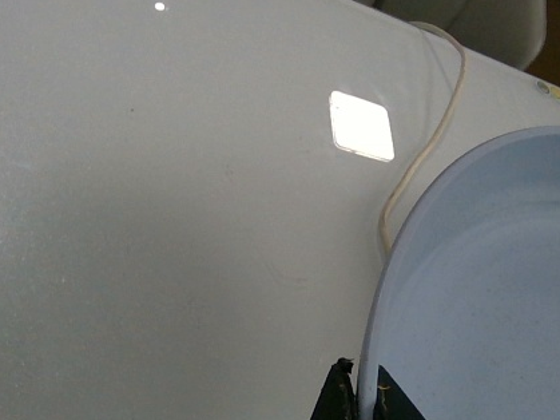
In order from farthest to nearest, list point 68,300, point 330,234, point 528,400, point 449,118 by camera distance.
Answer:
point 449,118
point 330,234
point 68,300
point 528,400

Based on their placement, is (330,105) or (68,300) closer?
(68,300)

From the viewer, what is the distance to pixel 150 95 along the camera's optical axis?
0.45m

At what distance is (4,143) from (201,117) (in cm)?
15.4

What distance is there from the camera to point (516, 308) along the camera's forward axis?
137mm

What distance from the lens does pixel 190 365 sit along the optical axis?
13.32 inches

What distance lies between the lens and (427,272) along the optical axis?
12.7cm

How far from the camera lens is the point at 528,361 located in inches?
5.12

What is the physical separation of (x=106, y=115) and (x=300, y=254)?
0.602 feet

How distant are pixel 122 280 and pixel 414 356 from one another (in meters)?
0.27

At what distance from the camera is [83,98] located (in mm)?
416

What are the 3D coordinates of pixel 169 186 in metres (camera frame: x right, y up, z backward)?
(-0.083, 0.017, -0.406)

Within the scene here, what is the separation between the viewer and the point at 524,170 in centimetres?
13.9

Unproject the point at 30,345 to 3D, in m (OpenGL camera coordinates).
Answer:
(-0.144, -0.078, -0.304)

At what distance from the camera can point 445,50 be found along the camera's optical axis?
701mm

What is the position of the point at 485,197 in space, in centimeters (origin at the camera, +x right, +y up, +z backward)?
(5.3, 0.3, -13.6)

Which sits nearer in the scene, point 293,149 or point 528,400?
point 528,400

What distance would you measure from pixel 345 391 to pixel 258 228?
13.31 inches

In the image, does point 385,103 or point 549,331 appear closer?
point 549,331

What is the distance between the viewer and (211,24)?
529 mm

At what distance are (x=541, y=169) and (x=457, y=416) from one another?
7.0 cm

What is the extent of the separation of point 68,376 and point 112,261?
0.08 m

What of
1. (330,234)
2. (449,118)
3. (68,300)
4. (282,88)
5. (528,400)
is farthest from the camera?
(449,118)
